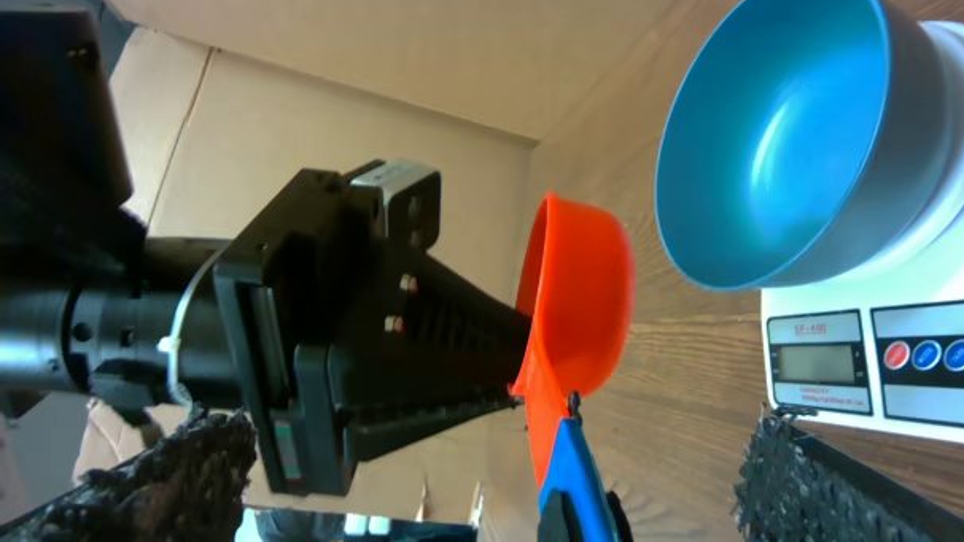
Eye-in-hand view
tool tip to the orange-red scoop at (581, 288), in tool frame
Answer: 2.0 centimeters right, 0.5 centimeters up, 5.1 centimeters forward.
The white scale at (891, 360) sits on which side of the fingers, left or right?
Answer: Right.
How much should the claw move across and up or down to aim at the blue bowl at (781, 129)?
Answer: 17.4 centimeters right, 0.7 centimeters up.
how far till the fingertips are even with the white scale at (891, 360)
Answer: 14.3 centimeters.
